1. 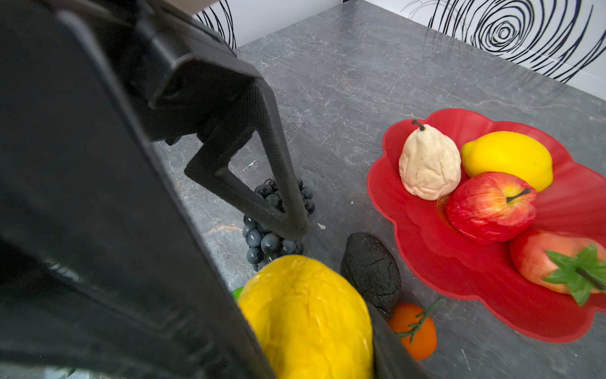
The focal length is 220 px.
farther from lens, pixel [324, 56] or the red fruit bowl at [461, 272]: pixel [324, 56]
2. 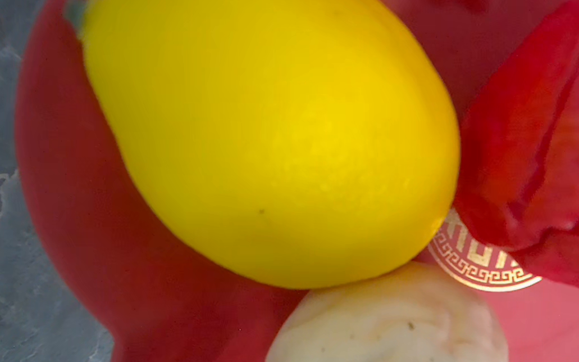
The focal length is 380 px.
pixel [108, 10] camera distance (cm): 7.7
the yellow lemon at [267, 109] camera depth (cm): 6.7
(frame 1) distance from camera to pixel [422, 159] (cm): 25.1
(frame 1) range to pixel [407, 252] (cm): 21.9
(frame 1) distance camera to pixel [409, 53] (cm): 48.8
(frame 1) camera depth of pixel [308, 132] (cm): 37.4
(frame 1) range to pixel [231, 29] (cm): 56.2
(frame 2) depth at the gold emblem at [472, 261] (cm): 12.4
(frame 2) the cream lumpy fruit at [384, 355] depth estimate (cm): 6.9
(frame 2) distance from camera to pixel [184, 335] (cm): 10.7
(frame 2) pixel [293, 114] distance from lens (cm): 6.7
